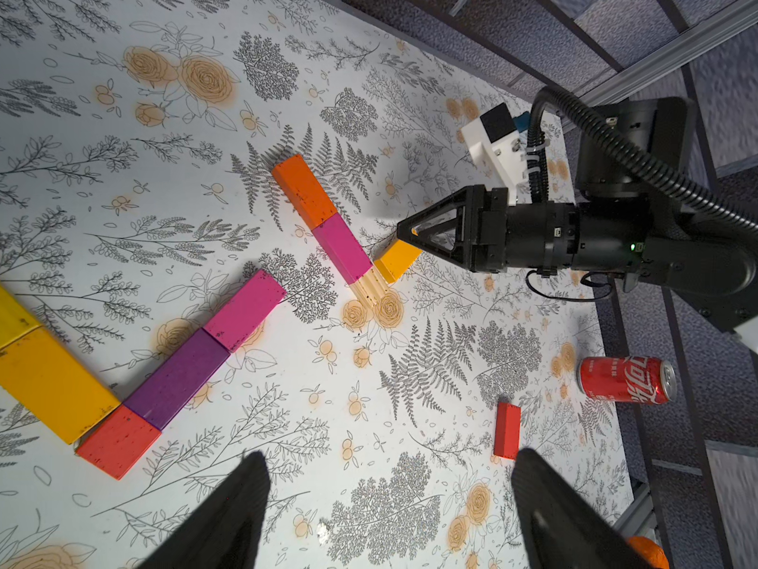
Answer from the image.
Quick check: fingertips to the purple block at (159, 398), along the approach axis, how far in cm?
9.3
What's the hand-relative offset to the orange block at (293, 174) in cm? Positive means left and up and forward.
8.5, 3.9, 23.6
How far left/right must the TCP travel to sit in line with the red corner block at (507, 411) in cm? Use signs: + is left.
-15.2
Need the left-right offset of the purple block at (159, 398) wrt the fingertips. I need it in cm. Positive means left.
14.9
Would moving the gripper 10 cm in its pointing direction leave it still before the red corner block at (507, 411)? Write 1 for yes and 0 for no.
1
distance from fingertips to the yellow block at (33, 368) in cm?
21.6
